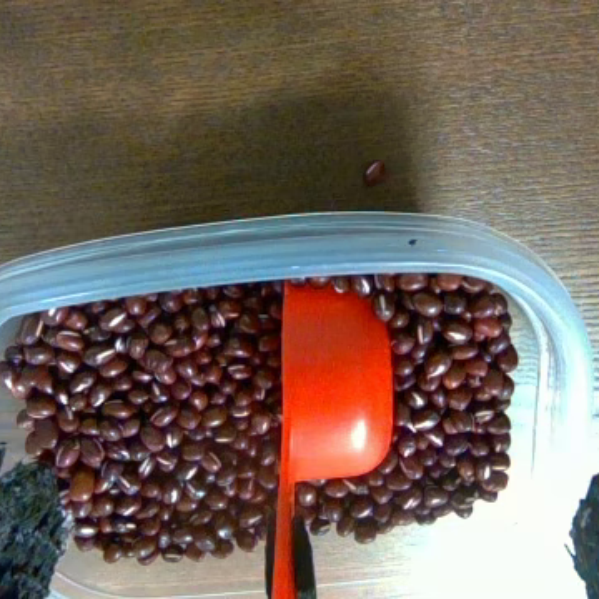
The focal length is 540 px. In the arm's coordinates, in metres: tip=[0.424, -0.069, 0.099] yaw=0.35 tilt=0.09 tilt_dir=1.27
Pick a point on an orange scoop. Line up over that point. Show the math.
Orange scoop: at (336, 340)
Spot straight below the gripper: (317, 376)
Gap right in the image: about 0.005 m
Gap up in the image: about 0.008 m
Image right, in the arm's axes = (cos(yaw), sin(yaw)) = (cos(0.35), sin(0.35)) = (0.939, 0.343)
Image up, in the arm's axes = (-sin(yaw), cos(yaw)) = (-0.343, 0.939)
Move = gap right * image right + gap up * image up = 0.005 * (0.939, 0.343) + 0.008 * (-0.343, 0.939) = (0.002, 0.009) m
Target = tip + move = (0.424, -0.069) + (0.002, 0.009) = (0.426, -0.060) m
Length of the move = sqrt(0.002^2 + 0.009^2) = 0.009 m
Lined up before the move (within 0.02 m)? 0.009 < 0.02, so yes
